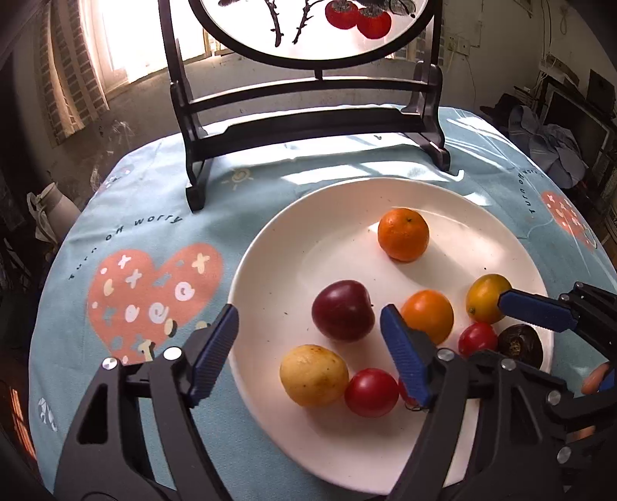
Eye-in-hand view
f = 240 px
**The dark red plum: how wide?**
1.4 inches

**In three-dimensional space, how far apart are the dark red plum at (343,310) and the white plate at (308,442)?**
3.1 inches

